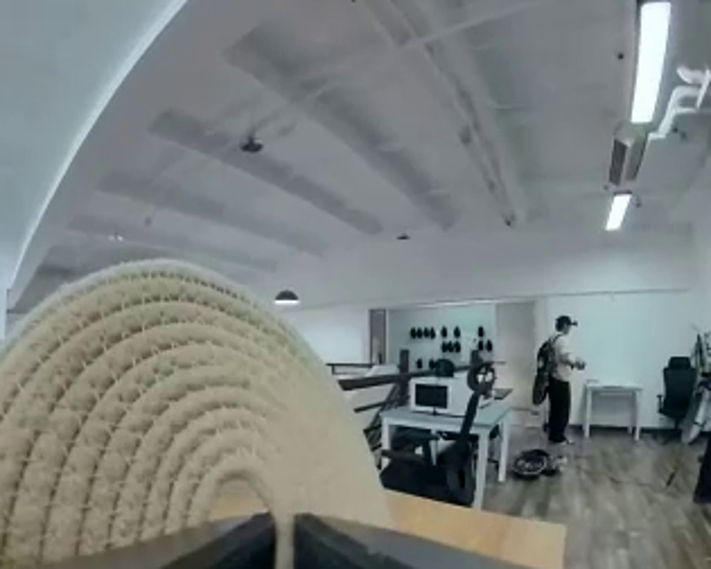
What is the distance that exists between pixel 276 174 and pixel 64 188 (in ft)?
10.689

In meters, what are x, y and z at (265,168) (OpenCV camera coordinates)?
(-1.151, -1.578, 4.419)

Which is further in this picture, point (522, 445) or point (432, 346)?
point (432, 346)

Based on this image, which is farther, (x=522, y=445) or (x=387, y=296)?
(x=387, y=296)

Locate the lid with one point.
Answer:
[143,423]

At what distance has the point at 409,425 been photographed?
2.267m

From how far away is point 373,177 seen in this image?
492.7cm

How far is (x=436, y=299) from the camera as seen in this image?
6589 millimetres

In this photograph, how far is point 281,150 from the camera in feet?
13.637

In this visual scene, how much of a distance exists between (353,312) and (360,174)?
2.931 meters

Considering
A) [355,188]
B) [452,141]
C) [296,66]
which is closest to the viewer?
[296,66]

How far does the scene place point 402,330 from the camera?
6890mm

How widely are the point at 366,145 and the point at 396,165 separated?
0.688 metres

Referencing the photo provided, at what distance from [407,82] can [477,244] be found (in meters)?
3.949

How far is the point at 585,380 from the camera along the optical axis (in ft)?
16.295

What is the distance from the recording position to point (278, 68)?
2816mm

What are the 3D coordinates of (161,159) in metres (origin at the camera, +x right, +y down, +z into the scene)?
(-2.317, -1.650, 3.765)

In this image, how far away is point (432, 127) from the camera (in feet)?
12.133
